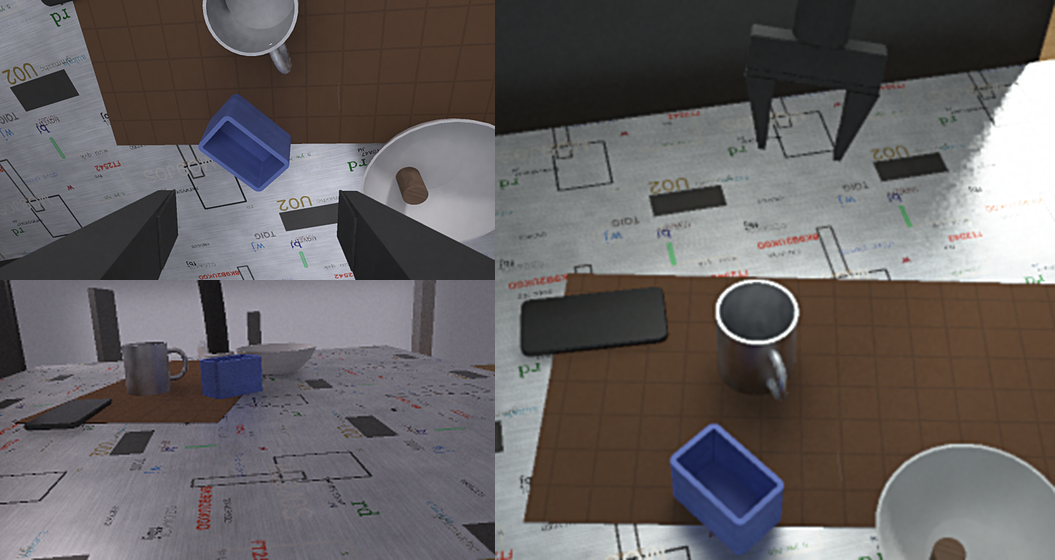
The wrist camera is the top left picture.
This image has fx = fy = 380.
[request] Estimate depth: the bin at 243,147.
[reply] Roughly 50.6 centimeters.
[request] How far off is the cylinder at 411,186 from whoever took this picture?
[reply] Roughly 45.3 centimeters.
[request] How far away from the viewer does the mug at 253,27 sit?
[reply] Roughly 42.3 centimeters.
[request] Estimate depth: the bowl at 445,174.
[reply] Roughly 48.6 centimeters.
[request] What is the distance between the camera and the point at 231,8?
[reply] Roughly 41.6 centimeters.
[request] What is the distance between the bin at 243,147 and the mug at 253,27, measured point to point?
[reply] Roughly 16.1 centimeters.
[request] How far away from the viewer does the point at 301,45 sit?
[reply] Roughly 43.1 centimeters.
